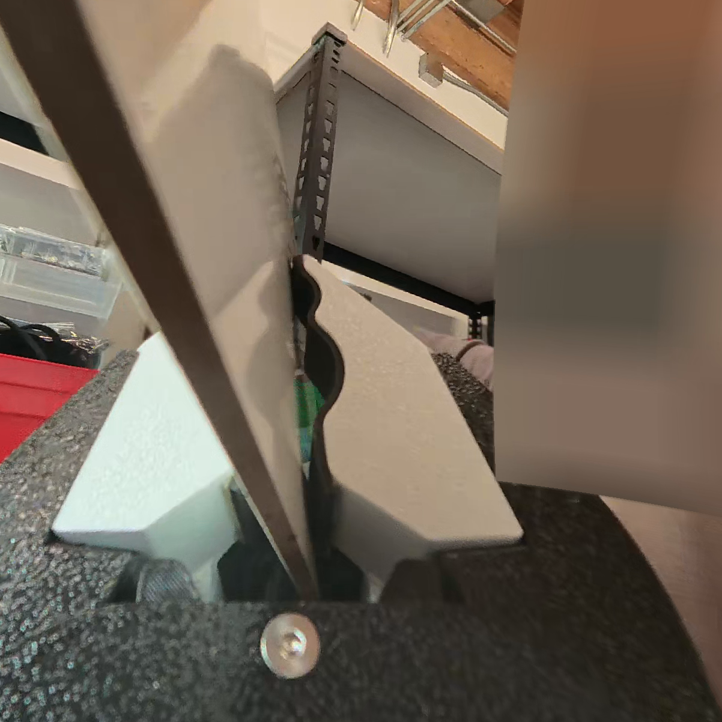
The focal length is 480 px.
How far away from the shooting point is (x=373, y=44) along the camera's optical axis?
1817mm

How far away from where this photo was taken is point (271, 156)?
115mm

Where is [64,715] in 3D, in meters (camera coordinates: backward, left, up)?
(-0.045, 0.028, -0.033)

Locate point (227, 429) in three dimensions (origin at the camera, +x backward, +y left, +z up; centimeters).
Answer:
(-6.0, 1.7, -0.8)

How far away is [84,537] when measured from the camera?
6.1 centimetres

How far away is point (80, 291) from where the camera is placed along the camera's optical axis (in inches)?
25.05

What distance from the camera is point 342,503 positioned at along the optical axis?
73 mm

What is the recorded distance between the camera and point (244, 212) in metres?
0.077

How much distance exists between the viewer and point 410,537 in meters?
0.069

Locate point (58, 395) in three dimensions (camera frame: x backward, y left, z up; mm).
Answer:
(-427, 291, -33)

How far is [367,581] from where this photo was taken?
0.081 metres

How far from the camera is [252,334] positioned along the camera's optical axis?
7.0 centimetres
